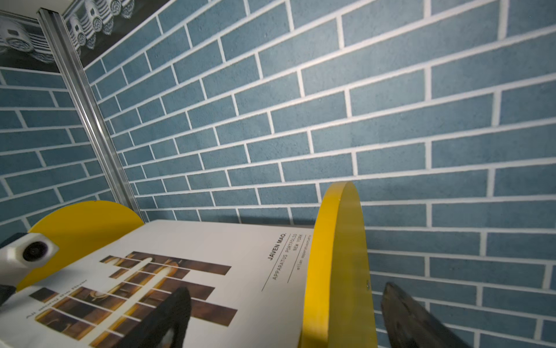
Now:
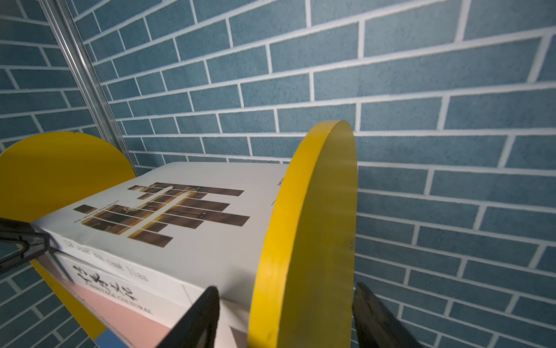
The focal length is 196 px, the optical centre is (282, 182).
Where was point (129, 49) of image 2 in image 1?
[145, 122]
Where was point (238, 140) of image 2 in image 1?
[246, 191]
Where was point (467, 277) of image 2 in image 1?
[487, 305]
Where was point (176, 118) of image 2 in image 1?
[187, 177]
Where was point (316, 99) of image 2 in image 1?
[315, 152]
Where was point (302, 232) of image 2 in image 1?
[334, 295]
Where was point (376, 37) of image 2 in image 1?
[360, 101]
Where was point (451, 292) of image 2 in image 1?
[475, 322]
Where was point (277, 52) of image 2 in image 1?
[278, 117]
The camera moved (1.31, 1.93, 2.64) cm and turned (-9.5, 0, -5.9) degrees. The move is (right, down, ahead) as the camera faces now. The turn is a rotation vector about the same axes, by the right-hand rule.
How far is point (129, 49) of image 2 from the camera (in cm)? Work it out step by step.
In image 1: (145, 122)
Lens distortion: small, but non-square pixels can throw off triangulation
Depth ≈ 40.5 cm
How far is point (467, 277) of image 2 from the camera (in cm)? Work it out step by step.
In image 1: (487, 305)
Lens distortion: small, but non-square pixels can throw off triangulation
Depth ≈ 28.8 cm
